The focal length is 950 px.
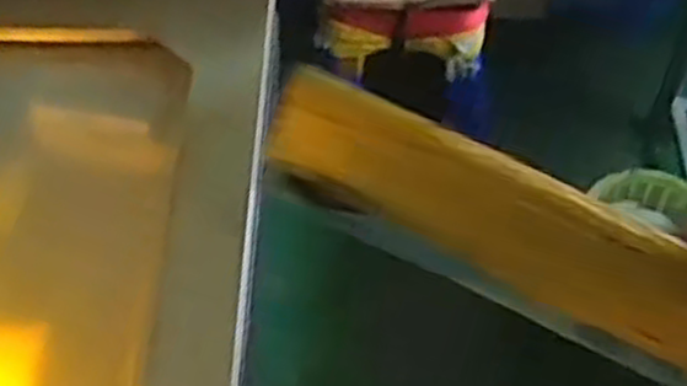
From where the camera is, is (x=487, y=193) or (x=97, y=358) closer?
(x=487, y=193)

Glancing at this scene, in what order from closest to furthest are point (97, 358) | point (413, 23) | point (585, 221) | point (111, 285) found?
point (585, 221)
point (97, 358)
point (111, 285)
point (413, 23)

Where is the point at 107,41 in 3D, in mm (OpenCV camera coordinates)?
(-252, -163, 1026)

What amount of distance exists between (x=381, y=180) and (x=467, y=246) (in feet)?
0.29

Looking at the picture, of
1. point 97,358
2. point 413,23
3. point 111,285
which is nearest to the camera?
point 97,358

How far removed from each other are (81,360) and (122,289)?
394mm

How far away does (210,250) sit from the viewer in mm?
903

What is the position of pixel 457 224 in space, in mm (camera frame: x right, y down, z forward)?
(91, 25, 754)

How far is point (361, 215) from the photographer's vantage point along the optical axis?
0.79m

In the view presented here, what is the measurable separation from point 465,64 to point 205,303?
1.11 metres

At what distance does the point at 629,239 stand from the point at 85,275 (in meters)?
0.76

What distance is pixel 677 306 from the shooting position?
0.70m

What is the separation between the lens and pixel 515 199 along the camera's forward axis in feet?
2.35

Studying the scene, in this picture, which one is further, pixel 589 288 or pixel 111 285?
pixel 111 285

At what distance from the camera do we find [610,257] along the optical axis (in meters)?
0.71

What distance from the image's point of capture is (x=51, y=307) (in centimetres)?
122.8

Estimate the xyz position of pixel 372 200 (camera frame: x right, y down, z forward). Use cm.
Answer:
(2.4, 0.6, 77.8)

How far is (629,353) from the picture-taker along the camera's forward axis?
0.76 metres

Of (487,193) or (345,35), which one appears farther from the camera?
(345,35)

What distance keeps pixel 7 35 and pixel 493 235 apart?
1.921 feet

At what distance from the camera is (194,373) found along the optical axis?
87.4 cm

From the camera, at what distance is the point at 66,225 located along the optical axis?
3.922 ft

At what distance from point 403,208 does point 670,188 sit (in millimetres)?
1186
